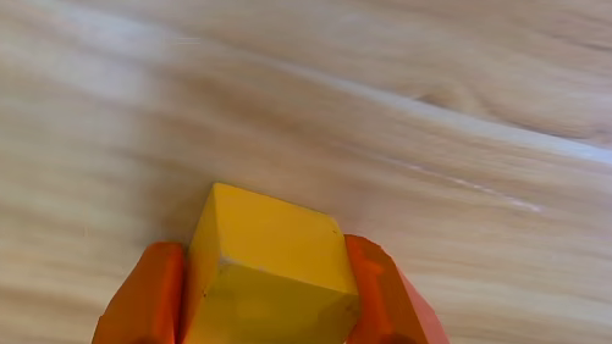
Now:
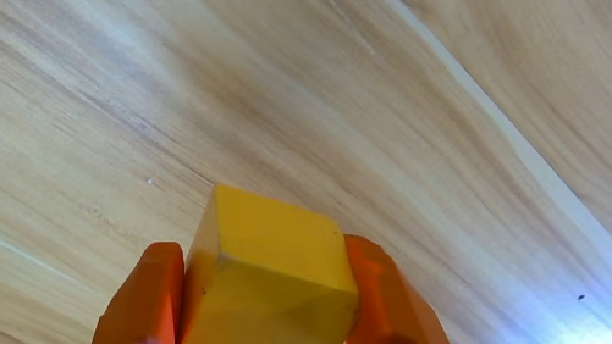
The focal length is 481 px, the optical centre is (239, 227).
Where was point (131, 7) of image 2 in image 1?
hidden
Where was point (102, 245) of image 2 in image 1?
out of view
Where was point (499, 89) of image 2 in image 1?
out of view
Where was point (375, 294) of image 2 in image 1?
on the gripper
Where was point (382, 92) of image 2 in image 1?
[569, 242]
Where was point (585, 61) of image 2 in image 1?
out of view
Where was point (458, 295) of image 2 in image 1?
out of view
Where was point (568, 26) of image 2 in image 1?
out of view
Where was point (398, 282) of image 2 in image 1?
on the gripper
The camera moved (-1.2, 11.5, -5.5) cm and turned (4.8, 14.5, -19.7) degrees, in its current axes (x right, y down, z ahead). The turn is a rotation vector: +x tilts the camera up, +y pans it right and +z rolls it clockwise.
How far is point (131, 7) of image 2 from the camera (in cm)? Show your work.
In image 1: hidden, so can't triangulate
Depth by eye ~ 20.4 cm
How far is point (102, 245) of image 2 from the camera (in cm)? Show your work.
In image 1: out of view, so can't triangulate
Depth by eye ~ 26.4 cm
